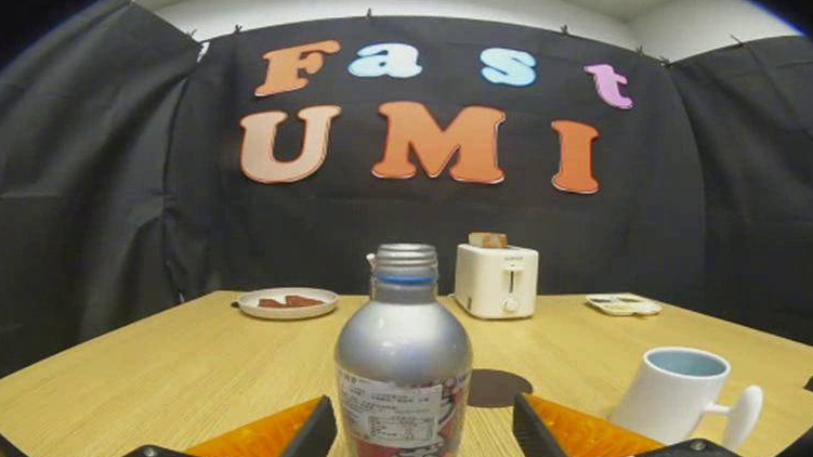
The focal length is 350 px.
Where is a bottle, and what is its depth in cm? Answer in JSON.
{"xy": [403, 376], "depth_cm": 14.8}
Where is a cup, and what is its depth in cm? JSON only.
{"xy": [678, 395], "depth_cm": 15.9}
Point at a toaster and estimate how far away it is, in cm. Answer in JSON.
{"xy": [496, 279], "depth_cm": 60.3}
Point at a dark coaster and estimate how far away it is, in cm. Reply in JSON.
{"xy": [499, 387], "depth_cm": 34.2}
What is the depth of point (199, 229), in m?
0.801
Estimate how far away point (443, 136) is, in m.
0.783
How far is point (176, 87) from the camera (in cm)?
70.7
